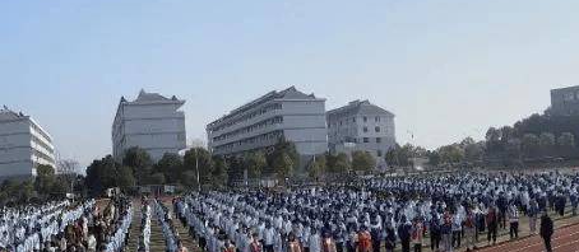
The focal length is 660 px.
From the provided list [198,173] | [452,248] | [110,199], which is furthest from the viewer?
[198,173]

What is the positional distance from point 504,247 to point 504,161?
6406cm

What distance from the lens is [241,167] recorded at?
62925 mm

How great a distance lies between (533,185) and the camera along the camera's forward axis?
30812 mm

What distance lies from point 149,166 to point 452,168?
35.7m

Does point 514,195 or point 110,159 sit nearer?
point 514,195

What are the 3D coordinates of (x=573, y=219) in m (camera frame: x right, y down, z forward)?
(10.18, 3.53, 27.50)

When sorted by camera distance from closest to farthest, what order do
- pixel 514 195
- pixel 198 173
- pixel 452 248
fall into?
pixel 452 248 < pixel 514 195 < pixel 198 173

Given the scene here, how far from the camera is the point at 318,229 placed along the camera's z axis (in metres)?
18.2

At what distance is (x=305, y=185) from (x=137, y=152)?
54.8 ft

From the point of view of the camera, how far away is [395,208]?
75.1ft

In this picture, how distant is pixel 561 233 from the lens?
23.2 meters

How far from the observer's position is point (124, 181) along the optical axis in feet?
188

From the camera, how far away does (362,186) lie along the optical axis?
4699 cm

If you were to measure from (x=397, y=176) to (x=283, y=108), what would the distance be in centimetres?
2172

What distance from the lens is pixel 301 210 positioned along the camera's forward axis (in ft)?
83.0

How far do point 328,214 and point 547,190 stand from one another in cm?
1100

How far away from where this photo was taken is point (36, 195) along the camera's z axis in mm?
59268

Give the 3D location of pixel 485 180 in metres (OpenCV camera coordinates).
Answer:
(9.17, 2.69, 35.15)

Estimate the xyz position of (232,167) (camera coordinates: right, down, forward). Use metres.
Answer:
(-5.58, 4.01, 63.48)

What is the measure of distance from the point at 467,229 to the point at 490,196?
4.58 metres

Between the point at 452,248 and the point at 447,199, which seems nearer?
the point at 452,248
